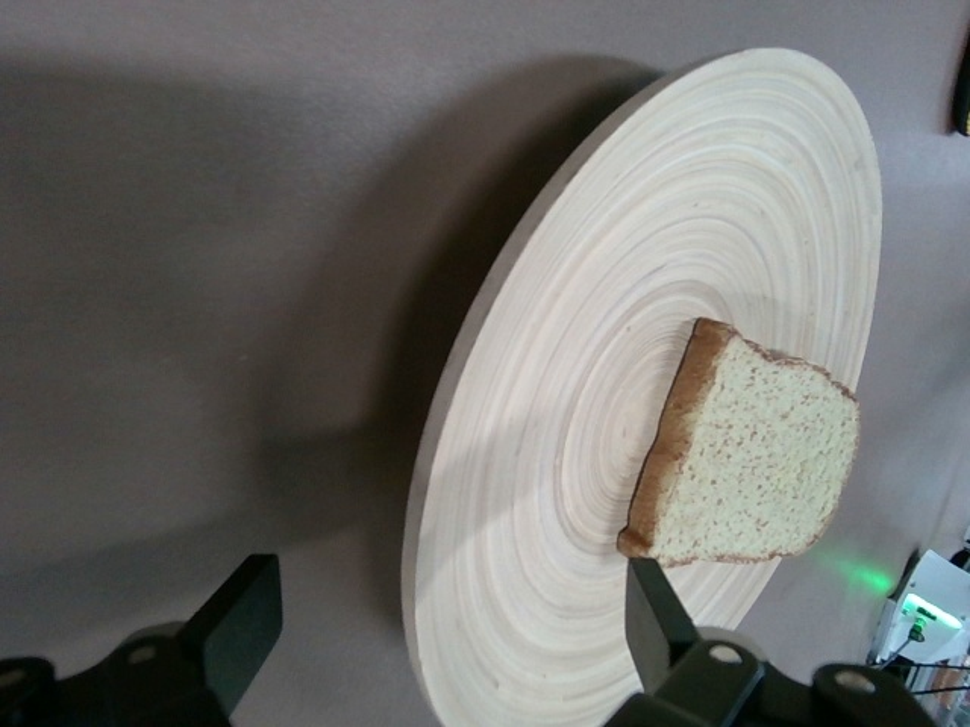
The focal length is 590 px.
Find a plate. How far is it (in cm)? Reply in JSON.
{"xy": [608, 456], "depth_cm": 26.0}
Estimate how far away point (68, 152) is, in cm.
11.9
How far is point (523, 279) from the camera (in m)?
0.156
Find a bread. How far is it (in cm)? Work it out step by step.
Position in the image: (750, 462)
Edge pixels: (711, 561), (787, 356)
Apparent span = sqrt((787 - 711)^2 + (561 - 356)^2) = 219 px
Real span ≈ 10.9 cm
Depth = focal length * real span / apparent span = 590 * 10.9 / 219 = 29.4 cm
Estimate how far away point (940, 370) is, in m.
0.728
